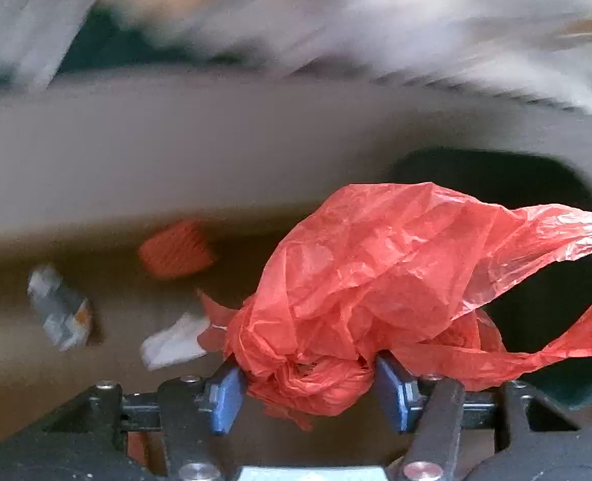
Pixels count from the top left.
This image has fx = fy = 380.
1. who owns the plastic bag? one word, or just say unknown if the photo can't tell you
unknown
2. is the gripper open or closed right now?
it's partly closed, with a bunched-up bag between its fingers.
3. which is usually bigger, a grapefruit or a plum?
a grapefruit
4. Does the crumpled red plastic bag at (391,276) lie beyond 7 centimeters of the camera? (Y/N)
Y
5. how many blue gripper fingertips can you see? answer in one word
two
